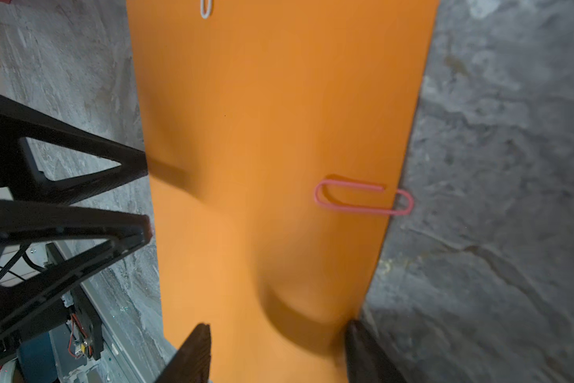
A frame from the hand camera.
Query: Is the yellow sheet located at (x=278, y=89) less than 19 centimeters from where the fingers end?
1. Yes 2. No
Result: 1
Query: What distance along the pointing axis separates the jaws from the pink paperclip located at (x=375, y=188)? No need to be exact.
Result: 1 centimeter
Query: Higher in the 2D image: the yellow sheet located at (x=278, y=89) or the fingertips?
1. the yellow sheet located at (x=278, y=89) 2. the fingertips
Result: 1
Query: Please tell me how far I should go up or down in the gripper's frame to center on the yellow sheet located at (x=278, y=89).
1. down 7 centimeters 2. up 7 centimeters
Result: 2
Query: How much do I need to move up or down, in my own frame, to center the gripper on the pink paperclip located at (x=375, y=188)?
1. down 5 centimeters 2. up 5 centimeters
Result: 2
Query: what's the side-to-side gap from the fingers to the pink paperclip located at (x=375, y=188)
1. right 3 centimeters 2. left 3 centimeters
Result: 1
